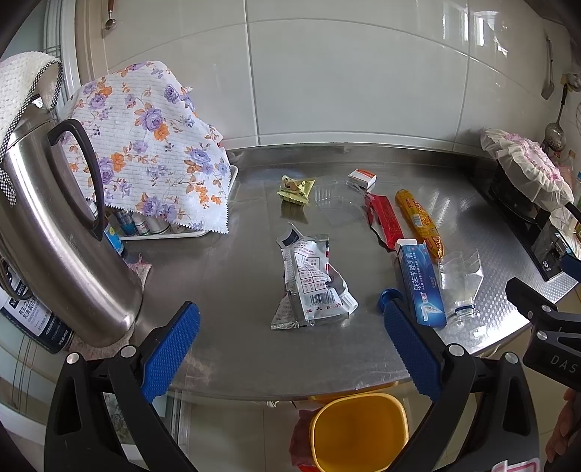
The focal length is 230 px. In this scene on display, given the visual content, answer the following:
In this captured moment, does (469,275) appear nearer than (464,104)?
Yes

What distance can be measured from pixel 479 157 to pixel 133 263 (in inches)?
39.14

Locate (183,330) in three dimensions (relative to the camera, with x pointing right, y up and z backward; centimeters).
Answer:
(-4.9, -4.3, -8.9)

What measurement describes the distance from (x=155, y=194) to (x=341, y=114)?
450mm

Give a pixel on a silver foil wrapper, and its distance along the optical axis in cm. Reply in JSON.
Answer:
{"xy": [312, 287], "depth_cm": 23.4}

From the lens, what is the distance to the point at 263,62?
39.9 cm

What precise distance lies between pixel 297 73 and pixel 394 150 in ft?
1.07

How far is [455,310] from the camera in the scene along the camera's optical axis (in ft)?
0.77

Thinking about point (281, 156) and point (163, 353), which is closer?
point (163, 353)

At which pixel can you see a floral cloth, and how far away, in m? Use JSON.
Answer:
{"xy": [145, 142], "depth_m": 0.329}

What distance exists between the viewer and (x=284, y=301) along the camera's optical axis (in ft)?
0.93

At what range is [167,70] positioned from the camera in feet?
1.03

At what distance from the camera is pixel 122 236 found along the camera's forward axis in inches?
14.64

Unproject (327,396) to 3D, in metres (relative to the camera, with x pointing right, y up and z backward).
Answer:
(0.039, -0.172, -0.199)

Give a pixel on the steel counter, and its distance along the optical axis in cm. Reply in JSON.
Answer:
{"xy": [234, 276], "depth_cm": 31.7}

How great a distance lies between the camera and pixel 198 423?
0.67 metres

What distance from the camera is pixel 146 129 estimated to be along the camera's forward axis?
0.33m

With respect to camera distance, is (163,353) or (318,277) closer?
(163,353)

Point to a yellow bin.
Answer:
[359,433]

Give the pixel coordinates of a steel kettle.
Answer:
(51, 231)

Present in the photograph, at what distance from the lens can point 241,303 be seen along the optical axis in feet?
0.93

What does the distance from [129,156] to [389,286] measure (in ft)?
1.56

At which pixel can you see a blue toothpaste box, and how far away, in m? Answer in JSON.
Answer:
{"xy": [420, 284], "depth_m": 0.257}
